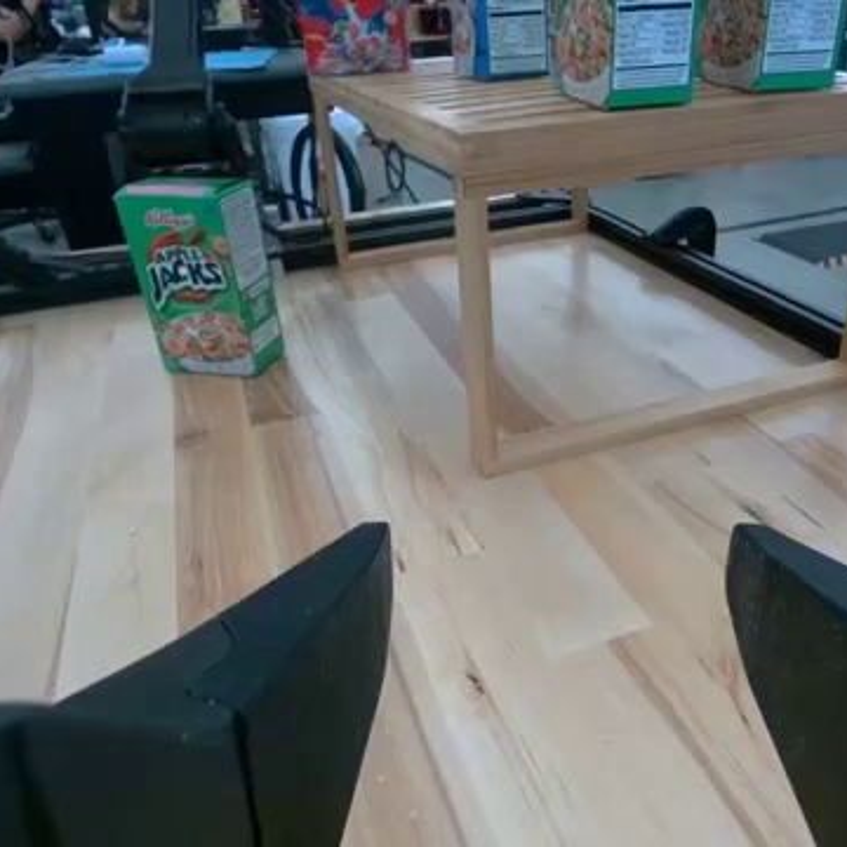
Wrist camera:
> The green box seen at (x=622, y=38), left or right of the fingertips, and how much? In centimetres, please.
right: 4.4 cm
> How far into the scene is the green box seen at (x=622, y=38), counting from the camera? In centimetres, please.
32.3 cm
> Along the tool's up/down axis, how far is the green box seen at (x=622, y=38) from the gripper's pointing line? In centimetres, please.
up: 10.0 cm
